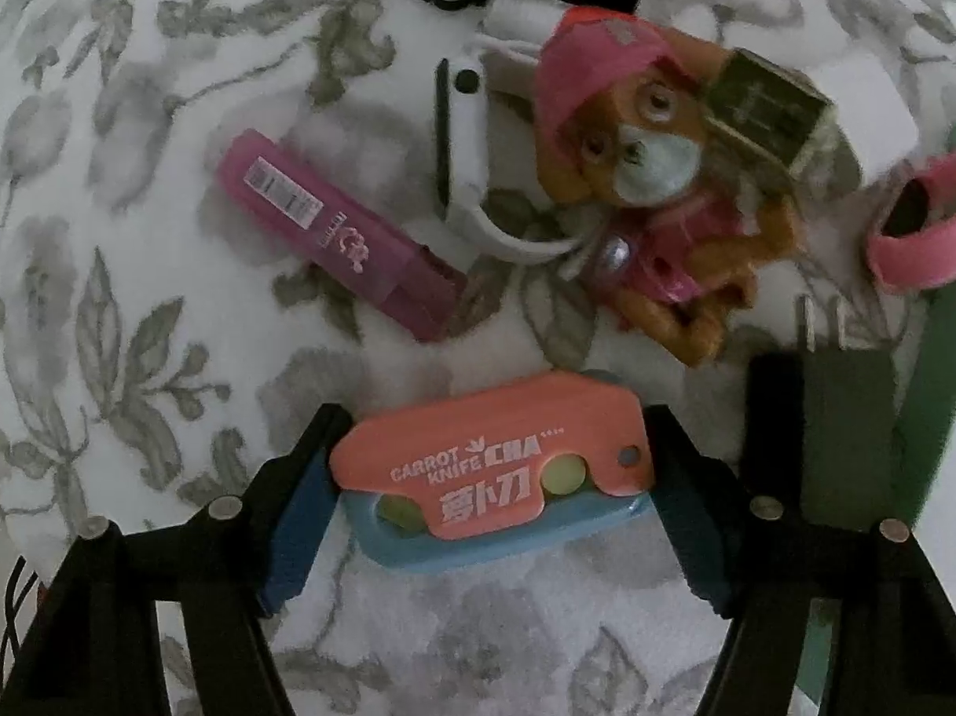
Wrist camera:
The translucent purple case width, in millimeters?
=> 19
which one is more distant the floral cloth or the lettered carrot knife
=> floral cloth
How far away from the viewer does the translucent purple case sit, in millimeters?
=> 116
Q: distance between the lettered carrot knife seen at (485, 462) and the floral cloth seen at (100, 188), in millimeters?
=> 161
